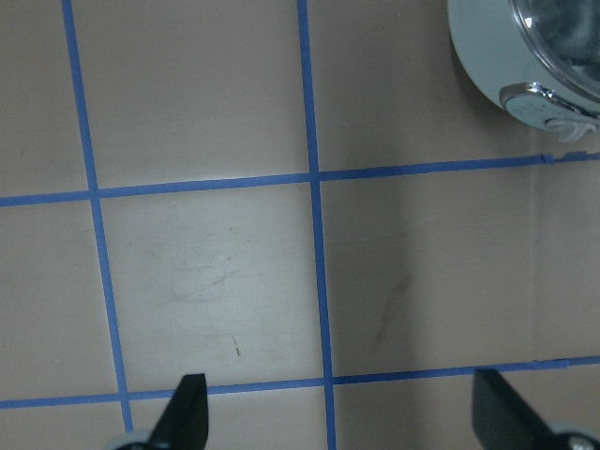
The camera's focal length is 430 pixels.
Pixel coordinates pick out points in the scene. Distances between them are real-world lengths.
the spot at (48, 15) / the spot at (521, 400) distance	0.522m
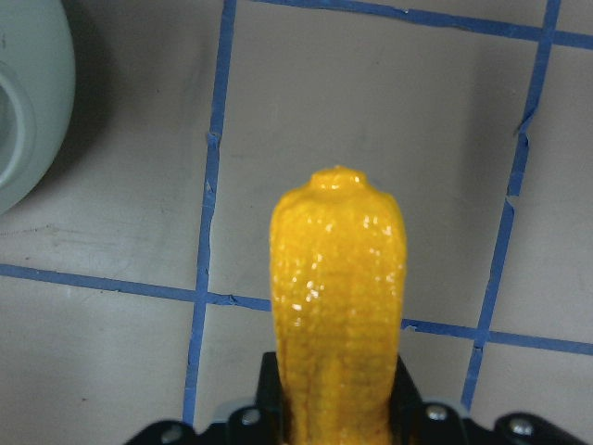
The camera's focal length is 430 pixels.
the spot at (281, 125) / the spot at (508, 122) distance	0.173m
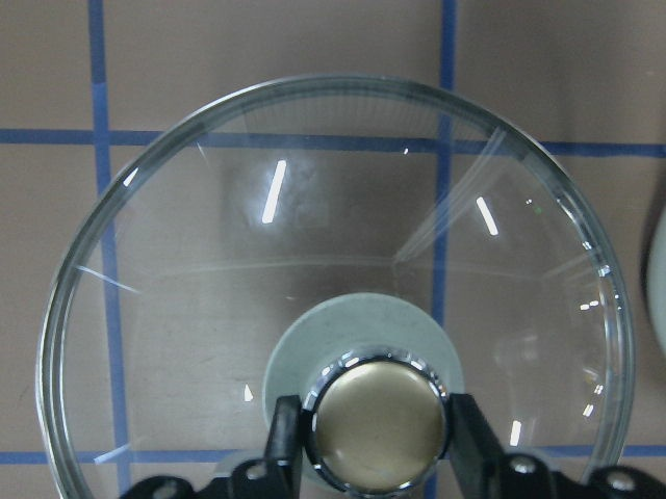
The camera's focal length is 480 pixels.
the spot at (162, 343) / the spot at (375, 228) distance	0.176m
